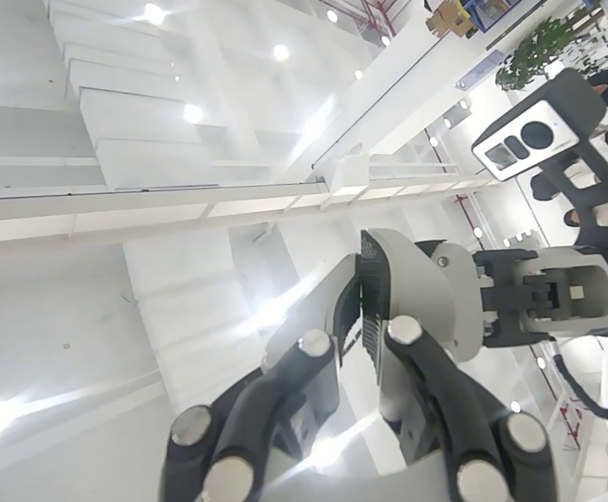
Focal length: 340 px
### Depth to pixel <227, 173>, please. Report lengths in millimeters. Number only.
5065

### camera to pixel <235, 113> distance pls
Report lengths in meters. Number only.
5.222

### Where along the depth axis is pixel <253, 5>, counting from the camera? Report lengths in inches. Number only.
233.0

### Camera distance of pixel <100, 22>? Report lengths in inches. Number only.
176.6

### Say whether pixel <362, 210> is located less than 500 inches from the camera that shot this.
yes

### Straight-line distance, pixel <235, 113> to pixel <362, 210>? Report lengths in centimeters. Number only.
279.8

